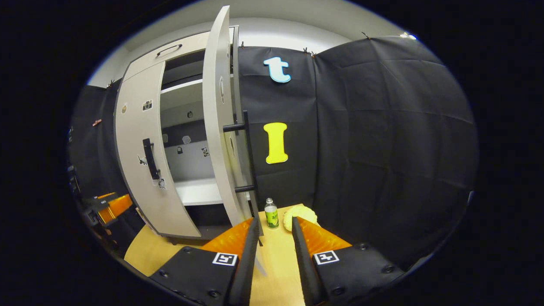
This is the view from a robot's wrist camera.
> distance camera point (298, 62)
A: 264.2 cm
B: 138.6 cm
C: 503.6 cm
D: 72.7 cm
D
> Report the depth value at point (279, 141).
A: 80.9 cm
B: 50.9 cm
A
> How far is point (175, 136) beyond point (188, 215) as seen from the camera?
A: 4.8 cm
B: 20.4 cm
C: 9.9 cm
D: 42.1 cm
B
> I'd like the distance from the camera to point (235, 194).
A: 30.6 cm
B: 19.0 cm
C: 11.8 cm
B
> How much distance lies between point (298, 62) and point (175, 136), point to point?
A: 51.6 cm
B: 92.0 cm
B
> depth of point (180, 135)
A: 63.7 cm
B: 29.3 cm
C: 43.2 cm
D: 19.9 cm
A
